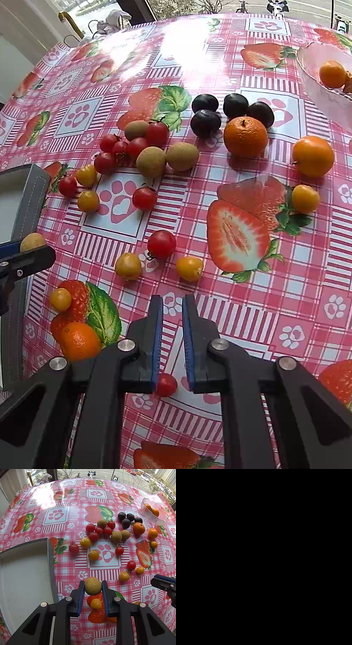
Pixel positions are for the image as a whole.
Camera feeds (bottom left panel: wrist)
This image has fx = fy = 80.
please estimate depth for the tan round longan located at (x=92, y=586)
4.2 inches

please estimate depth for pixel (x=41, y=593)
6.0 inches

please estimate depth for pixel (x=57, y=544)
7.5 inches

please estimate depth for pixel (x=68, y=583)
6.5 inches

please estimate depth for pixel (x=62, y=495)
9.8 inches

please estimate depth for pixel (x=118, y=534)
7.0 inches

